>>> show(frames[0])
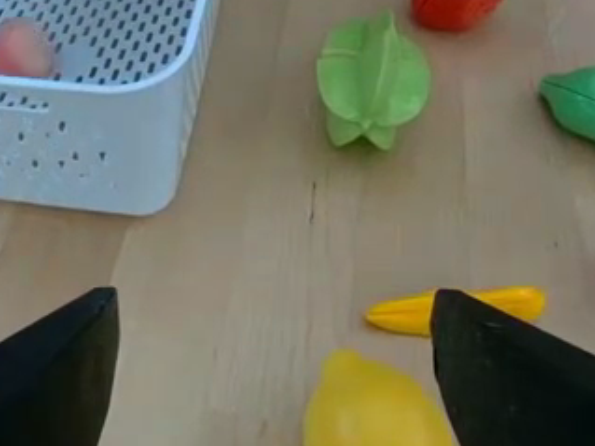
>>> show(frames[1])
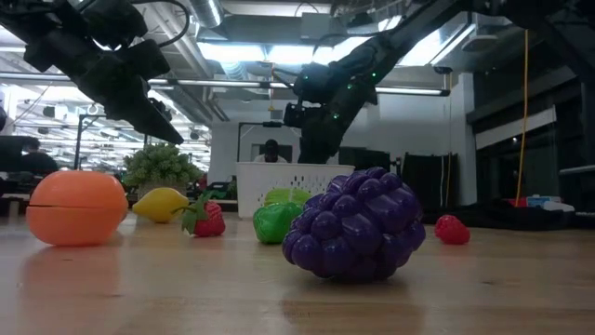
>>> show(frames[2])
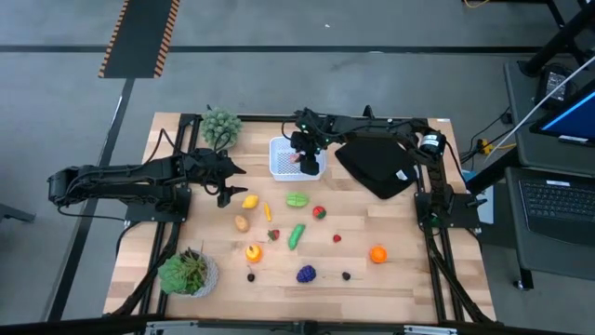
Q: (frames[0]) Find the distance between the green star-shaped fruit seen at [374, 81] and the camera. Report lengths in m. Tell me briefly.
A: Estimated at 0.248 m.
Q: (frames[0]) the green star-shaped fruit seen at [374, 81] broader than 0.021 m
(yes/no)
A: yes
